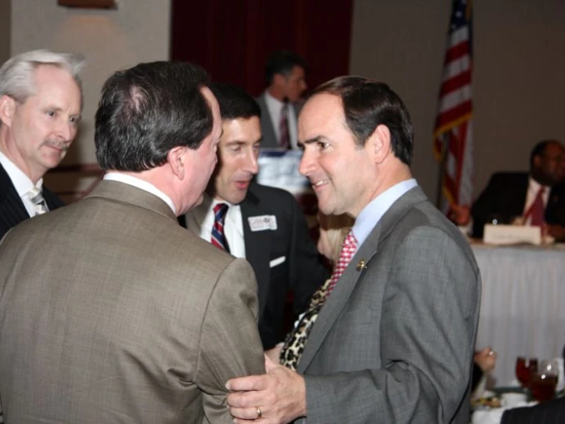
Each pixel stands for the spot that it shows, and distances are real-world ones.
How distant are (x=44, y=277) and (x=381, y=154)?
89 cm

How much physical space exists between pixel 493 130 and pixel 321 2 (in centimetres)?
260

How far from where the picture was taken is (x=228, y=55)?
769cm

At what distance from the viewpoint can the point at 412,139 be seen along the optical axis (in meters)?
2.08

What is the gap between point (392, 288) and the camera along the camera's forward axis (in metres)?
1.77

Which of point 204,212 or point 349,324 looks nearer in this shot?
point 349,324

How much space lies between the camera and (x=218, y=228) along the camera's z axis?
2.90 m

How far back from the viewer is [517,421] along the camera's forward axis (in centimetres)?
245

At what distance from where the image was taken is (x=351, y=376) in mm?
1749

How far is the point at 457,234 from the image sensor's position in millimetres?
1837

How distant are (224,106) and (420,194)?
3.48ft

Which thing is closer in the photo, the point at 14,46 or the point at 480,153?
the point at 14,46

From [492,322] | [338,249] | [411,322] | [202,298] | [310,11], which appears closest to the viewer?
[202,298]

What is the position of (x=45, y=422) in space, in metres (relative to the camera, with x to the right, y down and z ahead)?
(-0.45, 0.40, 1.51)

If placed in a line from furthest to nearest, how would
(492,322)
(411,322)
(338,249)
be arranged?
1. (492,322)
2. (338,249)
3. (411,322)

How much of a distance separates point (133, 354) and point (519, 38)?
8598 mm

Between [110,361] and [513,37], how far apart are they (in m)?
8.58

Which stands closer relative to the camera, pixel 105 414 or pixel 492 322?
pixel 105 414

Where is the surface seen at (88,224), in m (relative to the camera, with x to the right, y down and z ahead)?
(-0.37, 0.02, 1.54)

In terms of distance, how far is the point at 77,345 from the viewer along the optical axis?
147cm

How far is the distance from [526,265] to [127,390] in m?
4.31

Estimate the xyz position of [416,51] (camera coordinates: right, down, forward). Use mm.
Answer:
(1494, -1784, 8921)

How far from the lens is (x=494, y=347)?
530 centimetres
